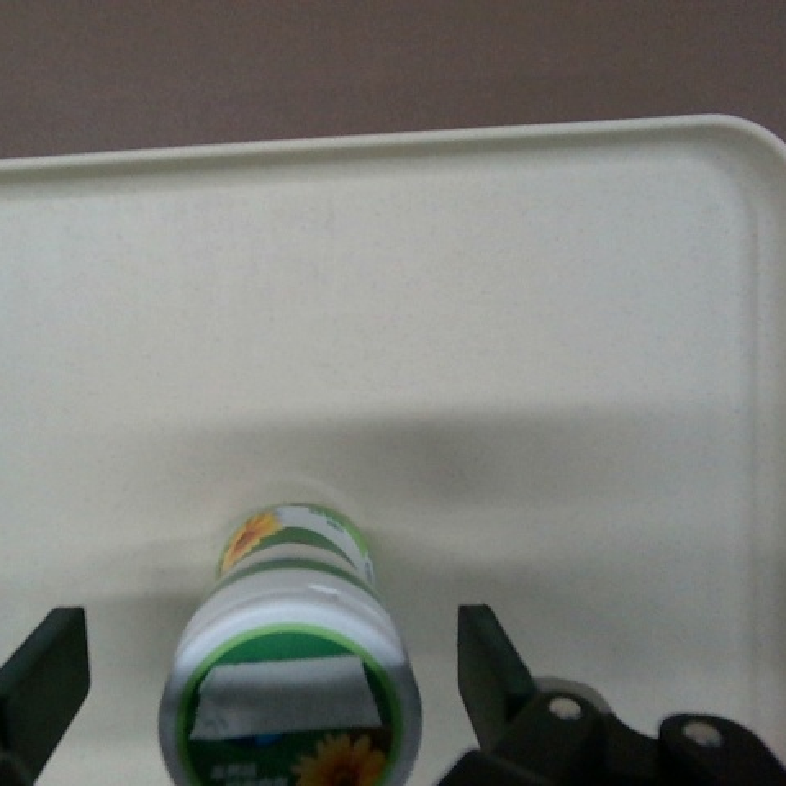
What's the remaining forward stroke to the cream tray at (275, 295)?
Answer:
roughly 6.0 centimetres
In the wrist cam view, is the cream tray at (275, 295) up or down from where the gripper points, and by how much?
Answer:
up 7.8 centimetres
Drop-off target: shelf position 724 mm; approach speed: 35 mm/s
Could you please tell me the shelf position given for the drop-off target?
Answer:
The shelf position given for the drop-off target is 724 mm.
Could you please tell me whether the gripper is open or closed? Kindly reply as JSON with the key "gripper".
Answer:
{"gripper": "open"}
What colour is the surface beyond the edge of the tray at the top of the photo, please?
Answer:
Dark brown
Relative to my fingertips, how far to the side is the spot at (289, 680)?
Answer:
right 0.5 centimetres
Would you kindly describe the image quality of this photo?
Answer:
Slightly blurry and grainy, with dim lighting
